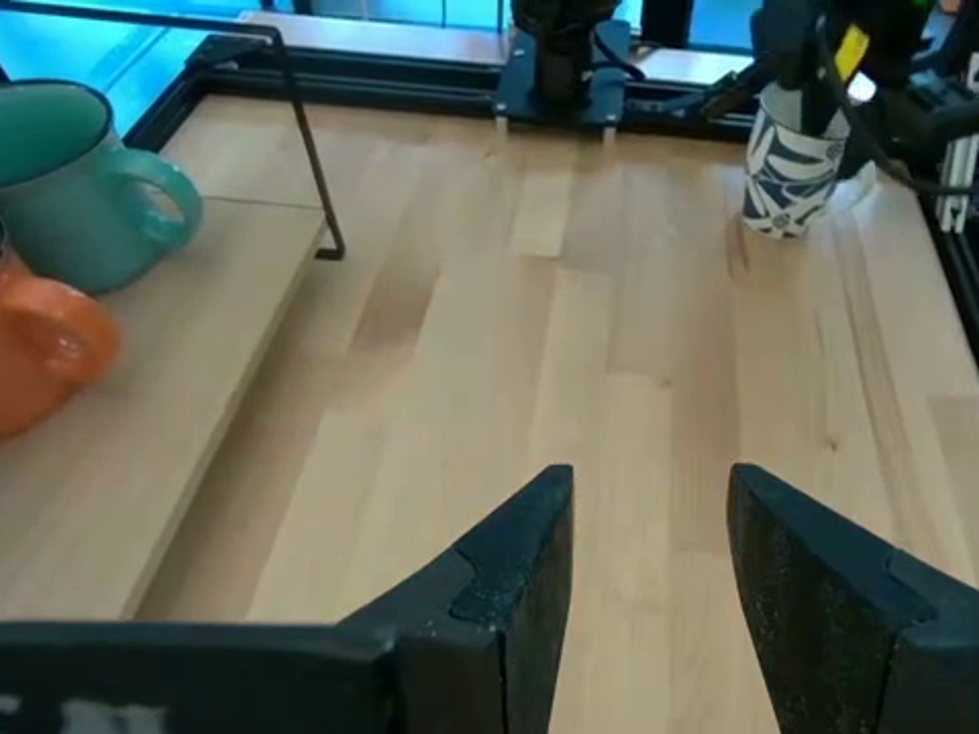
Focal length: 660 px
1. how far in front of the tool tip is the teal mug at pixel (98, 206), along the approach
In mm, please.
310mm.
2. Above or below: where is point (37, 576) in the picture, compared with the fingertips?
Below.
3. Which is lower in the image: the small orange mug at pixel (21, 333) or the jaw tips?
The jaw tips.
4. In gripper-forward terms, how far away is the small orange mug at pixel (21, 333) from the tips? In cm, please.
22.9cm.
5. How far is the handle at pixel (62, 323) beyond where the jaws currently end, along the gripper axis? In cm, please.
22.7cm.
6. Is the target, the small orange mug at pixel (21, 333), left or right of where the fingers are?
Left.
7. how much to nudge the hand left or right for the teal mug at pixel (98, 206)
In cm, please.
30.8cm left.
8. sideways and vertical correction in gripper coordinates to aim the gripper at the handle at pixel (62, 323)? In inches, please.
11.1in left; 1.4in down.
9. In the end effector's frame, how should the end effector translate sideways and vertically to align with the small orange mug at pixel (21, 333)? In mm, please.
305mm left; 40mm down.
